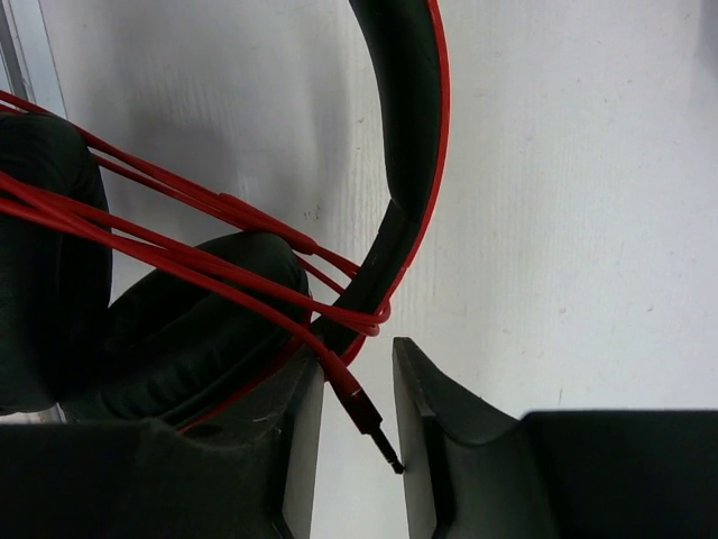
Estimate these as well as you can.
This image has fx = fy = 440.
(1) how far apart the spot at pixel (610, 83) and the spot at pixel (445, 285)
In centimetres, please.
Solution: 14.4 cm
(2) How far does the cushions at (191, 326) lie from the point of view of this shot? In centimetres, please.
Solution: 12.6 cm
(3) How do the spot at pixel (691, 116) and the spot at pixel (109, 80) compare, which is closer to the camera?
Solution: The spot at pixel (109, 80)
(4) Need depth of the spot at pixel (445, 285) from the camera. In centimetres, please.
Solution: 26.4 cm
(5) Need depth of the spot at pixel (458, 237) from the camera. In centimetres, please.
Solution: 25.6 cm
